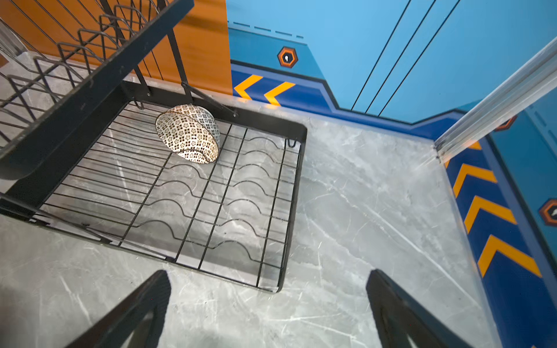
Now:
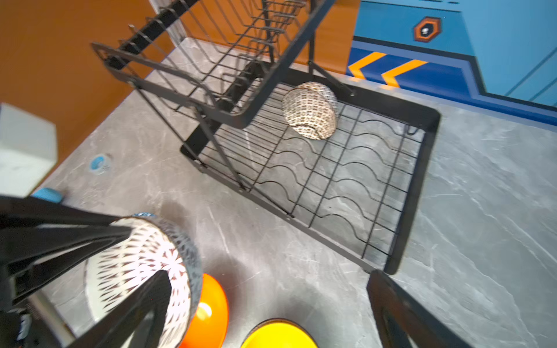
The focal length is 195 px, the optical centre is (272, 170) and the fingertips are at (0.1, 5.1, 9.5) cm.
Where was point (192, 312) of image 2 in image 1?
out of view
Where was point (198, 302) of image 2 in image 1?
out of view
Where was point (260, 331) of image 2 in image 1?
out of view
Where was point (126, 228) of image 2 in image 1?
out of view
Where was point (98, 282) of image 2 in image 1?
out of view
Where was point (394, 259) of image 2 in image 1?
[283, 270]
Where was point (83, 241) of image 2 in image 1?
out of view
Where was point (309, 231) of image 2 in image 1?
[198, 271]
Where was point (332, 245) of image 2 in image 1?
[225, 278]
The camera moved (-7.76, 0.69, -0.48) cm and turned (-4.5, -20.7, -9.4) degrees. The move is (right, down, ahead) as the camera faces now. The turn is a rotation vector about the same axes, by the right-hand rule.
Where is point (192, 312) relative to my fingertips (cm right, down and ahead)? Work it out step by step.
In image 1: out of view, so can't triangulate
Depth by eye ≈ 15.4 cm
Right of the camera ≈ -6.3 cm
Down from the camera ≈ 10.5 cm
Offset = (right, down, depth) - fingertips = (-6.3, 10.5, 15.4) - (0.1, 5.1, 9.5) = (-6.4, 5.4, 5.9) cm
Between the fingers? no
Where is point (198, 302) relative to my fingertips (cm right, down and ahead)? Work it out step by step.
In image 1: out of view, so can't triangulate
Depth by eye ≈ 16.1 cm
Right of the camera ≈ -6.1 cm
Down from the camera ≈ 10.2 cm
Offset = (right, down, depth) - fingertips = (-6.1, 10.2, 16.1) - (0.1, 5.1, 9.5) = (-6.2, 5.1, 6.6) cm
Between the fingers? no
